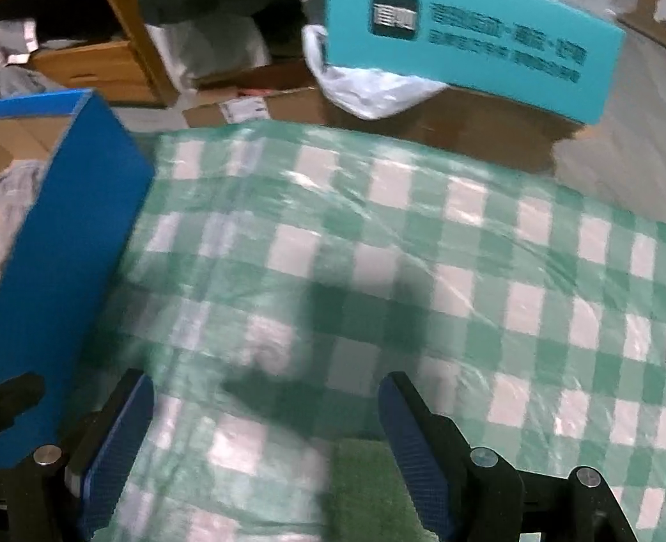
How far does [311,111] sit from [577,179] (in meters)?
0.580

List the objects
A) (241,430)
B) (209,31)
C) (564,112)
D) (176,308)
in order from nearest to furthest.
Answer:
(241,430), (176,308), (564,112), (209,31)

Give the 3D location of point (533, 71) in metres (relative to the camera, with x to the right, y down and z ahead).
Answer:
(0.233, -0.217, 0.359)

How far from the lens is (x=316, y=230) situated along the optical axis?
0.929 ft

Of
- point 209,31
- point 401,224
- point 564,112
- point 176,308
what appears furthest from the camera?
point 209,31

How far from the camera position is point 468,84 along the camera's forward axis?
393 mm

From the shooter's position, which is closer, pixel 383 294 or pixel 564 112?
pixel 383 294

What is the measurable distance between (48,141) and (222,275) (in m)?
0.223

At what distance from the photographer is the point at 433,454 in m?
0.078

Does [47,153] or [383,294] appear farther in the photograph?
[47,153]

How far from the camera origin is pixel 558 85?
36.3 centimetres

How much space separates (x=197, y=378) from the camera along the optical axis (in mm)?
241

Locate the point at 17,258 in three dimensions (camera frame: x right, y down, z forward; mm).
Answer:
(-181, -8, 175)

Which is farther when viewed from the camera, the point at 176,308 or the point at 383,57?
the point at 383,57

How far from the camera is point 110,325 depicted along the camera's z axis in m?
0.269

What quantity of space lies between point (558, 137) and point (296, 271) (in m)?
0.433

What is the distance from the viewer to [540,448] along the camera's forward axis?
0.778 ft

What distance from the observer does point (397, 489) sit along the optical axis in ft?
0.737

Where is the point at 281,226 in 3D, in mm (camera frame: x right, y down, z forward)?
(-37, -32, 281)

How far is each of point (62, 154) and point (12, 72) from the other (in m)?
0.843

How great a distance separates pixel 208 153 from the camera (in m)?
0.306

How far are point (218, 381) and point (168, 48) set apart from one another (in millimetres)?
616

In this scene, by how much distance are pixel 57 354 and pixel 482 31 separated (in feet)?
1.606
